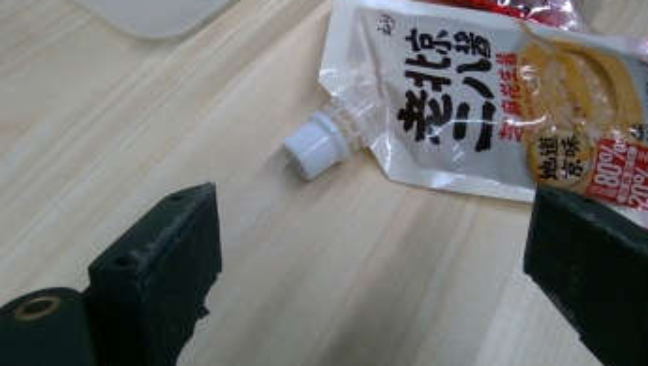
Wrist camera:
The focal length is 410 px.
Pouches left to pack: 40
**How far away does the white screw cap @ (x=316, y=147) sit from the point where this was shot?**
It's about 0.142 metres away.

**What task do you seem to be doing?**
Reaching to pick up a sauce pouch

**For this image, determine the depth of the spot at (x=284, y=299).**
The depth is 0.134 metres.

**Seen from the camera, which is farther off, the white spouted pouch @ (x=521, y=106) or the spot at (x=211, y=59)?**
The spot at (x=211, y=59), I'd say.

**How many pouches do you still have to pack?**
There are 40 pouches left to pack.

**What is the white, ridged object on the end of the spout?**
A screw cap

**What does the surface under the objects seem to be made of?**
Light wood or wood-look laminate

